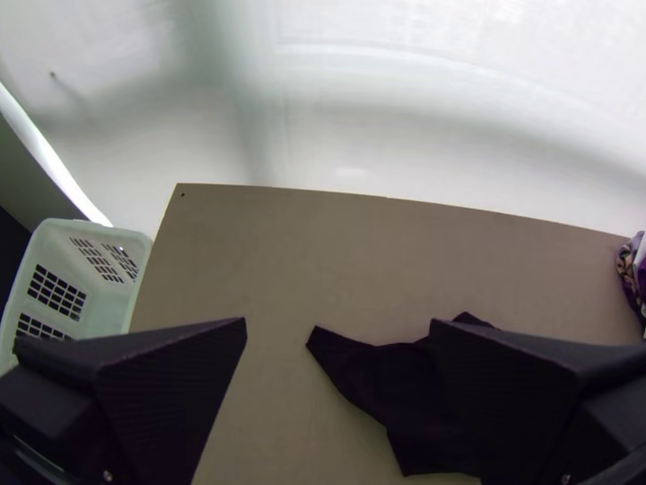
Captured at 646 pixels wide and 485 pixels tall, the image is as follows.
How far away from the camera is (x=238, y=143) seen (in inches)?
20.98

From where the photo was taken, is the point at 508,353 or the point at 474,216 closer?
the point at 508,353

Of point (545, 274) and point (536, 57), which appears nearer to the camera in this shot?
point (536, 57)

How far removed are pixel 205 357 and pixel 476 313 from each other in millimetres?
426

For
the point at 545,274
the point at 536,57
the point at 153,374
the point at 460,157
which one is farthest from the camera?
the point at 460,157

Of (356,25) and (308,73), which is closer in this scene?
(356,25)

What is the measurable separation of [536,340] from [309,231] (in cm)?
42.2

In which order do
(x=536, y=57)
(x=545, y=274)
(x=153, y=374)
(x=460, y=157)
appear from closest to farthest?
(x=153, y=374) < (x=536, y=57) < (x=545, y=274) < (x=460, y=157)

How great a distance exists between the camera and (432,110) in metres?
0.435

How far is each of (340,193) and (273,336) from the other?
0.252 meters

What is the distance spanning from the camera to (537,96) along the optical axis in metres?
0.358

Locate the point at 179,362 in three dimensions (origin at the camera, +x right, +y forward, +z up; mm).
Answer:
(-35, 65, -28)

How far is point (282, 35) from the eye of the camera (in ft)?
1.126

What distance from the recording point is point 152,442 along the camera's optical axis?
5.1 centimetres

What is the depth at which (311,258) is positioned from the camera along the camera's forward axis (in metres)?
0.453

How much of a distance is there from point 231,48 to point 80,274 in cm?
67.6

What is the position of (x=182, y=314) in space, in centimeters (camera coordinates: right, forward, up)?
(-20.6, 41.2, -10.4)

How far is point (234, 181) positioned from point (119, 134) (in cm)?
27.0

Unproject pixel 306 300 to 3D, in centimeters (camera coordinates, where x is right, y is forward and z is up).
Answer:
(-2.3, 42.3, -8.0)

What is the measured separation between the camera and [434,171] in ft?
1.822

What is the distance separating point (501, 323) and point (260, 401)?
36.0 cm

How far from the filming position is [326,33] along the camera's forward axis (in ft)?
1.113

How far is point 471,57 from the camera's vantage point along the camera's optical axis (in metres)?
0.334
